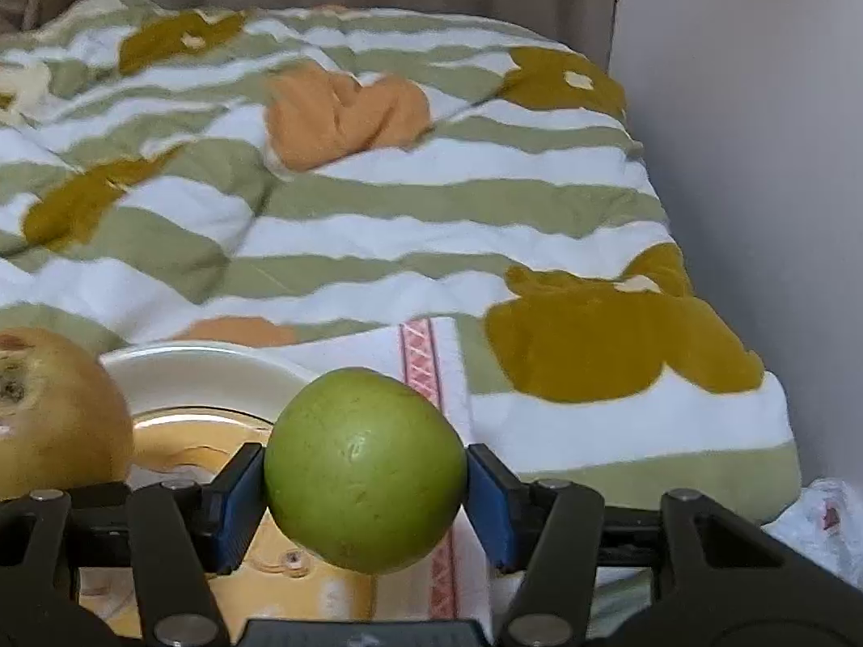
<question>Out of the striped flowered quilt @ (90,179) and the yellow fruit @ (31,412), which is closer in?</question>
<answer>yellow fruit</answer>
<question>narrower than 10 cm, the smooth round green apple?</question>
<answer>Yes</answer>
